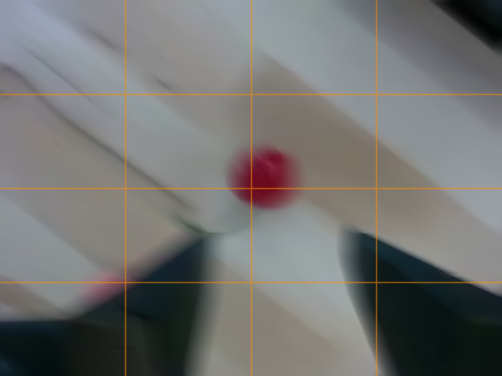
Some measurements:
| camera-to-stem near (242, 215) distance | 6 in |
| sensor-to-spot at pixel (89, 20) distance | 6 in |
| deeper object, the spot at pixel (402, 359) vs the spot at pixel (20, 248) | the spot at pixel (20, 248) |
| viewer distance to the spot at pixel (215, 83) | 6 in |
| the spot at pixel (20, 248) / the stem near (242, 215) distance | 5 in |
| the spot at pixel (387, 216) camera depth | 6 in |
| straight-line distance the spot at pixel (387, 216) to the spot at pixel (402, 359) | 3 in |
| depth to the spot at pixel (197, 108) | 6 in |
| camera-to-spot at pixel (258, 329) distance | 7 in |
